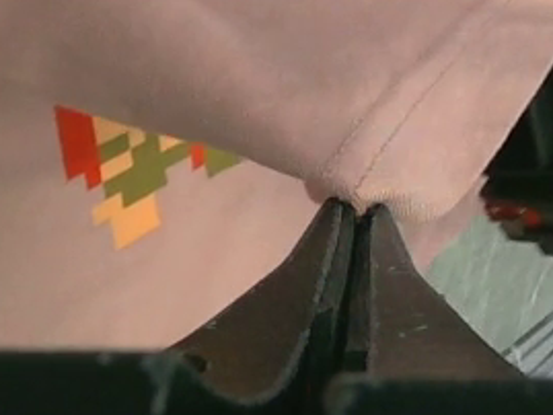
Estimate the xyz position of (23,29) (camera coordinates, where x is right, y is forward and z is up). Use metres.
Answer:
(-0.057, 0.190, 0.041)

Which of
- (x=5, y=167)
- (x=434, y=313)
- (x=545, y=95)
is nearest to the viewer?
(x=434, y=313)

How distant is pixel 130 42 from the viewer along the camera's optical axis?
0.179 m

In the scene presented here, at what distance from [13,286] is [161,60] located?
0.123 m

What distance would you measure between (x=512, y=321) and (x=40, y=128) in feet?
1.890

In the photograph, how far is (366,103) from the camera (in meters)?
0.165

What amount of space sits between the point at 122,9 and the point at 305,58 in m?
0.043

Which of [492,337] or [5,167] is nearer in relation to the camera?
[5,167]

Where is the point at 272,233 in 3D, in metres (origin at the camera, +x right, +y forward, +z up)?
(-0.001, 0.380, -0.011)

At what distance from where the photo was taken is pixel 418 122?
0.552 feet

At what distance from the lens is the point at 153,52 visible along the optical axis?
0.578ft

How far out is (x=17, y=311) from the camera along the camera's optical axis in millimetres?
273

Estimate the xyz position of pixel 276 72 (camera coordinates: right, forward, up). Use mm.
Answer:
(0, 170, 29)

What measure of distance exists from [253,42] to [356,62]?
0.023 meters

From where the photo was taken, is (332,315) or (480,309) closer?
(332,315)

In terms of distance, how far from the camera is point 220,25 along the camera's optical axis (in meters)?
0.181

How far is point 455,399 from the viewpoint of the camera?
0.033 m

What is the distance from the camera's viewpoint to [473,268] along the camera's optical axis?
622mm

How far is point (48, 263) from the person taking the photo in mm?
278

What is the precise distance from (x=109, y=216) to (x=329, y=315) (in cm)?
21.0

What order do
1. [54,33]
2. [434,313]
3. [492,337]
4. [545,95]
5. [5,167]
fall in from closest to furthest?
[434,313] → [54,33] → [545,95] → [5,167] → [492,337]

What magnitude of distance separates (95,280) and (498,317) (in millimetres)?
483

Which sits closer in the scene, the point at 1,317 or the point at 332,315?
the point at 332,315
